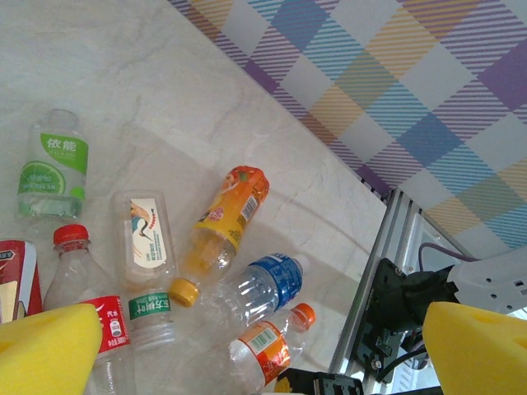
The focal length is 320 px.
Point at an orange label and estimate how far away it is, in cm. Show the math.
Position in the image: (244, 189)
Opposite edges: (218, 193), (254, 213)
Apparent size = sqrt((254 - 218)^2 + (213 - 193)^2) = 41 px
Physical size: about 5.3 cm
Depth = focal length * physical size / apparent size = 320 * 5.3 / 41 = 41.4 cm
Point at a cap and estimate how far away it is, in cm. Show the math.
Position in the image: (184, 291)
Opposite edges: (171, 286), (196, 298)
Apparent size = sqrt((196 - 171)^2 + (298 - 286)^2) = 28 px
Physical size: about 2.9 cm
Depth = focal length * physical size / apparent size = 320 * 2.9 / 28 = 33.1 cm
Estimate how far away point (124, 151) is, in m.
0.434
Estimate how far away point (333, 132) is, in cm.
72.8
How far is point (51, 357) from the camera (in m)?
0.073
